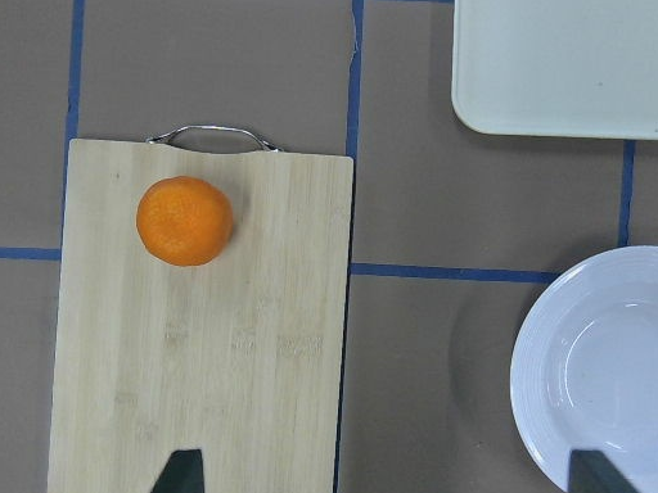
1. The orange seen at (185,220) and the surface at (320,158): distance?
14 centimeters
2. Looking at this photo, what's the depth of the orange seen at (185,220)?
44 centimeters
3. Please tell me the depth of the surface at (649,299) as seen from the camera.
51 centimeters
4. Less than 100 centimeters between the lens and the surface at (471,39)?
Yes
